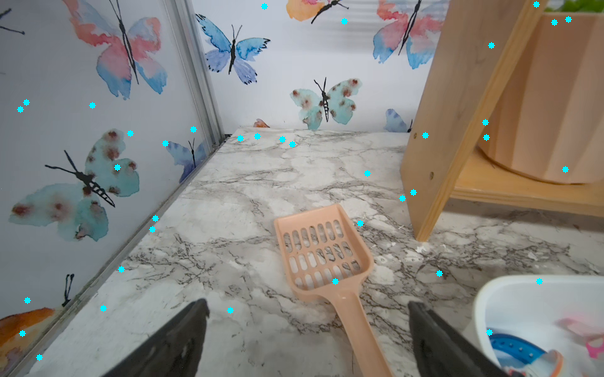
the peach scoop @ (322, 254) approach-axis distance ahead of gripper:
124 mm
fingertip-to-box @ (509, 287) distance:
155 mm
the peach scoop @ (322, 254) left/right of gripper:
right
